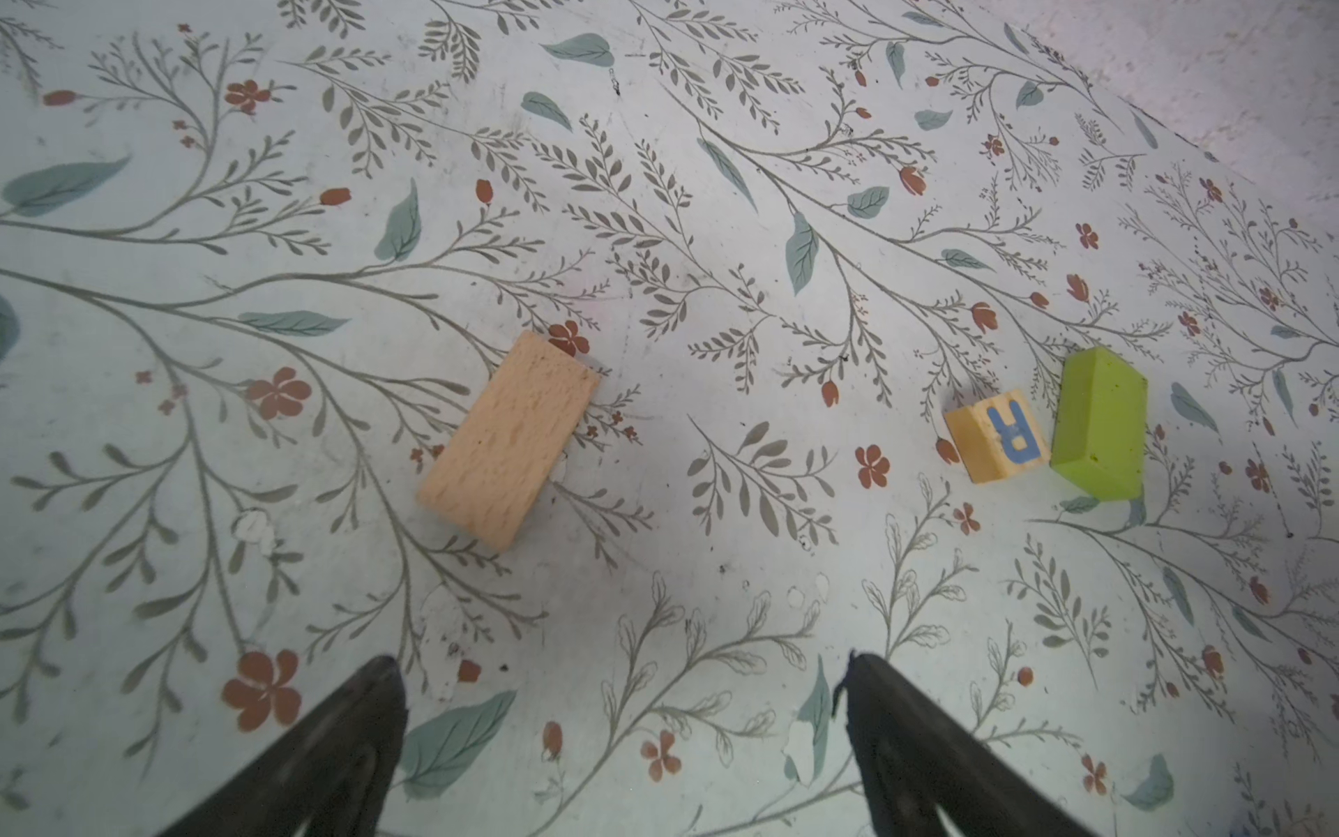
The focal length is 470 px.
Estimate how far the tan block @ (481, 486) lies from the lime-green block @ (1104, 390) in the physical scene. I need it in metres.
0.27 metres.
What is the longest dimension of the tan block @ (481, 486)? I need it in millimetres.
58 millimetres.
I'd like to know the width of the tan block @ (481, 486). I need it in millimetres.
29 millimetres.
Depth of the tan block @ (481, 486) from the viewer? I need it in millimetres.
136 millimetres.
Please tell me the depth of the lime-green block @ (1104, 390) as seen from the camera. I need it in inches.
8 inches.
